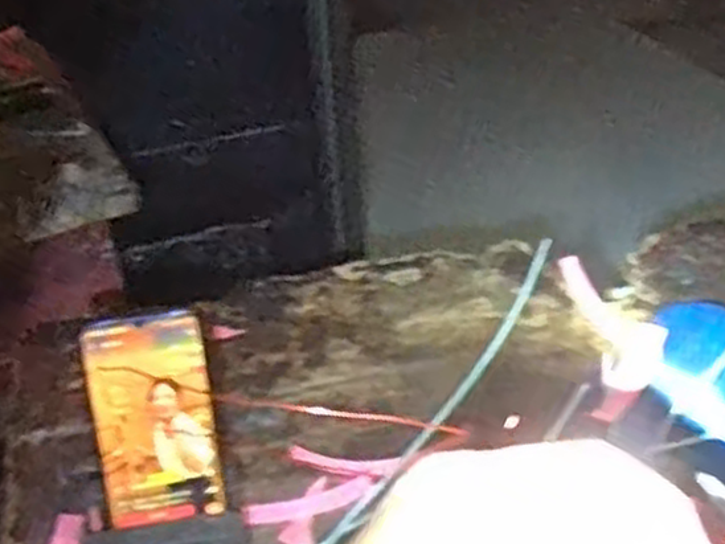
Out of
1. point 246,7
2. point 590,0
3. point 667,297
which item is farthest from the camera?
point 590,0

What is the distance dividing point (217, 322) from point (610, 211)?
5.039ft

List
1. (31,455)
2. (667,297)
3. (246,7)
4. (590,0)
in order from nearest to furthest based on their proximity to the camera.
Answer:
1. (31,455)
2. (667,297)
3. (246,7)
4. (590,0)

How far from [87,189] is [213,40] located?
0.457 meters

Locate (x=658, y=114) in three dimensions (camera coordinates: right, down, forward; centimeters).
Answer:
(66.7, -35.6, 223.0)

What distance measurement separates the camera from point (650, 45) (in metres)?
2.280

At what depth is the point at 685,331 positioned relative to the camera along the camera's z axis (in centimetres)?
82.2

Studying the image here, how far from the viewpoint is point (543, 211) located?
226.9cm

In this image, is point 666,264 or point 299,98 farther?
point 299,98

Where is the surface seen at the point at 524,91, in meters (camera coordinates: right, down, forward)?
(0.378, -0.421, 2.285)

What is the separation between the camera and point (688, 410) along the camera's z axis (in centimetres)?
75.2

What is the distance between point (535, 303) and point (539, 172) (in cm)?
144.6

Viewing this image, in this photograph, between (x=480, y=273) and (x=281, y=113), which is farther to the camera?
(x=281, y=113)

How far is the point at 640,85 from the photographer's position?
2.273 meters

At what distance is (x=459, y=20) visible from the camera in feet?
7.382

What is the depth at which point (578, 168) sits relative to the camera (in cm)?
228.3

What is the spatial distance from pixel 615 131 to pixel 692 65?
0.233 metres

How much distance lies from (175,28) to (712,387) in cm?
79.9

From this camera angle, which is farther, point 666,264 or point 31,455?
point 666,264

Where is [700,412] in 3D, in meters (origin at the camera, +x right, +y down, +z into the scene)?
(0.252, 0.105, 0.743)

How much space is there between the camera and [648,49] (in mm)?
2285

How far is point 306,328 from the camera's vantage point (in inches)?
34.51

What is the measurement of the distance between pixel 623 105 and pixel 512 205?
33.8cm
